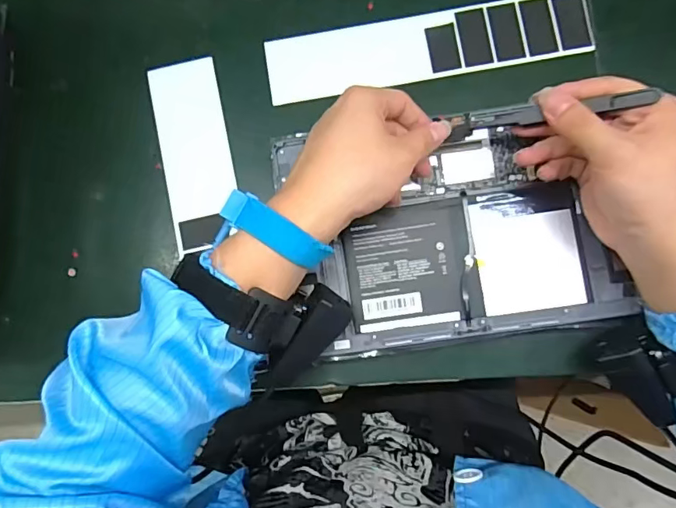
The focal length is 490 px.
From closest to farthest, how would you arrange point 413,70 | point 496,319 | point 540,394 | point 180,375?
point 180,375 < point 496,319 < point 413,70 < point 540,394

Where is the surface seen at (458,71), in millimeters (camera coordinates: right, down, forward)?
(100, -151, 405)

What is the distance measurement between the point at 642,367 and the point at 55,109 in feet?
1.64

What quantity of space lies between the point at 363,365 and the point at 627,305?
0.652ft

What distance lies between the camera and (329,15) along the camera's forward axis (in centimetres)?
41.7

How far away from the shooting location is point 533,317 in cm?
35.9

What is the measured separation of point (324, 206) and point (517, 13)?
264mm

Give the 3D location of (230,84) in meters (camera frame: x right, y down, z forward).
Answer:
(-0.091, -0.144, 0.414)

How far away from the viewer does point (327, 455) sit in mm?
405

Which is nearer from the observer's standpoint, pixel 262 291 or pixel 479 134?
pixel 262 291

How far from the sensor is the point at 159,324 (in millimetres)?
260

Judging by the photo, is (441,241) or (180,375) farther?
(441,241)

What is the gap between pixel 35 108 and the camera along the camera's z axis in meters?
0.42

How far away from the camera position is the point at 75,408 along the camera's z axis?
0.27 metres

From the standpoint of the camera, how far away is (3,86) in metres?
0.41

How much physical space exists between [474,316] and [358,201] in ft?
0.44

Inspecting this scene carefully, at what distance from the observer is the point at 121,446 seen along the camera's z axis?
26.6 centimetres

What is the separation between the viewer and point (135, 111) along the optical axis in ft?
1.37

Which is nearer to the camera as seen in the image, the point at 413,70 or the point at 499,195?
the point at 499,195

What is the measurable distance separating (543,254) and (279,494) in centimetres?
30.7

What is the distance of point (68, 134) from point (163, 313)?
0.25 metres

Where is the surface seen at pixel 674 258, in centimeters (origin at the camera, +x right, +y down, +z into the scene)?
(20.0, 0.3, 29.0)

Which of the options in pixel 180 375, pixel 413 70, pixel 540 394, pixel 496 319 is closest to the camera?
pixel 180 375
